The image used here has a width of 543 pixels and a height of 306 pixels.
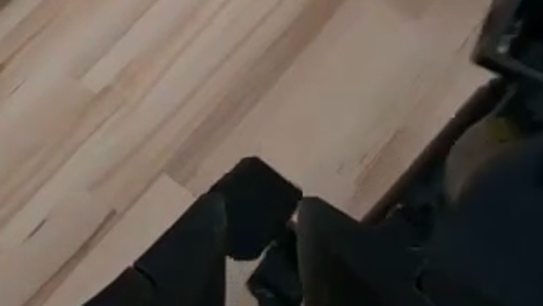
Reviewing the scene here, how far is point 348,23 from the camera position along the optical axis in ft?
1.787

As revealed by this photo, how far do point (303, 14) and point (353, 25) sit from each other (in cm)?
4.9

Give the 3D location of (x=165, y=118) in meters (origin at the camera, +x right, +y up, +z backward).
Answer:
(-0.095, 0.031, -0.489)

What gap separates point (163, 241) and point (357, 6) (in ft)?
1.657

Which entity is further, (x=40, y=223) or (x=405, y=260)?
(x=40, y=223)

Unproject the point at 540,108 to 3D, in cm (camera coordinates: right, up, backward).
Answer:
(8.8, 1.5, -19.5)

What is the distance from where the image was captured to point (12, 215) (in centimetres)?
44.5

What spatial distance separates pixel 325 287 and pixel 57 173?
0.418 meters

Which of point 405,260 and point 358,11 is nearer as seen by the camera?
point 405,260

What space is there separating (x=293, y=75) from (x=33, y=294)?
290 mm

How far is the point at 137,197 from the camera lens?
18.13 inches

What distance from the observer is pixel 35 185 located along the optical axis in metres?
0.456

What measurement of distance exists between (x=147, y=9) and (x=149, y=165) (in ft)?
0.529

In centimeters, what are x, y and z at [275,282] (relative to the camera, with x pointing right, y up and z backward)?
(0.1, -6.3, -27.9)

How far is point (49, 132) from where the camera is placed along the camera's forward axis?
474 mm

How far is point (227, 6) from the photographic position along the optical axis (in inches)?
21.22

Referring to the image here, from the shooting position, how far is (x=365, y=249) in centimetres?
8.3

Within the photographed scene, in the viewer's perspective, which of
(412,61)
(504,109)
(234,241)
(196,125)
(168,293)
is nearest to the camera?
(168,293)

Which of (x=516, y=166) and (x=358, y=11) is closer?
(x=516, y=166)

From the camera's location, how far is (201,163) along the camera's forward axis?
0.477 meters

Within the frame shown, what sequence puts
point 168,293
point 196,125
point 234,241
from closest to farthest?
point 168,293
point 234,241
point 196,125

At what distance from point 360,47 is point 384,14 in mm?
47

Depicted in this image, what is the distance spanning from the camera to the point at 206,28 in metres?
0.528
